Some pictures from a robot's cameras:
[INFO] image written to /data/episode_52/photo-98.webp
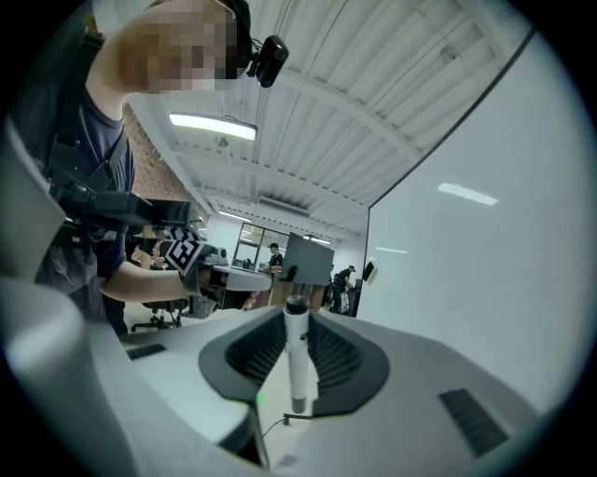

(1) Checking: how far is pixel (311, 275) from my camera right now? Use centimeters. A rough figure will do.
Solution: 232
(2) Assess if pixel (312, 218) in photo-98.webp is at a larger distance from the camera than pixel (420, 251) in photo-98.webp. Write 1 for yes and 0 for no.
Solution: 1
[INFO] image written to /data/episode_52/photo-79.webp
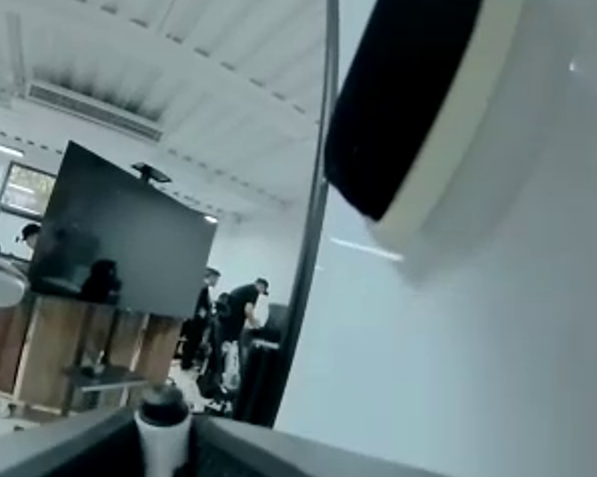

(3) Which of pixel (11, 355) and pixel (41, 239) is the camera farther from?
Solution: pixel (11, 355)
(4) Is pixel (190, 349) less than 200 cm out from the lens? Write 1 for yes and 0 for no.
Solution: 0
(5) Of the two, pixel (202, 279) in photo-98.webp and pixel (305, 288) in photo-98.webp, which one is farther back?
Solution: pixel (305, 288) in photo-98.webp
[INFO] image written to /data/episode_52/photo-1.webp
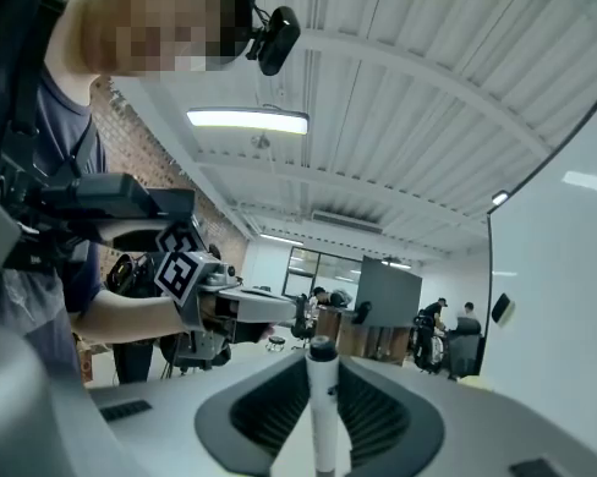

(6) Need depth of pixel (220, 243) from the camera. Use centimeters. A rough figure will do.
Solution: 414
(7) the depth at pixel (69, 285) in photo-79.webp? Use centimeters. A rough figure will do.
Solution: 106
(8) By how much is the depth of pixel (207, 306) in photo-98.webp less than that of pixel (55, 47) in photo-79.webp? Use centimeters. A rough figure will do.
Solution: 153
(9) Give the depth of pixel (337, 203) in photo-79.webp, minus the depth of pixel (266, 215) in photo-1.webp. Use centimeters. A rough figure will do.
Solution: -406
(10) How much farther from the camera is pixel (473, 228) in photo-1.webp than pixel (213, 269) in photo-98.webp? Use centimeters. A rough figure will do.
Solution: 215
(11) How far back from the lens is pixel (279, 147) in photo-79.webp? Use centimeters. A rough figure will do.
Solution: 342
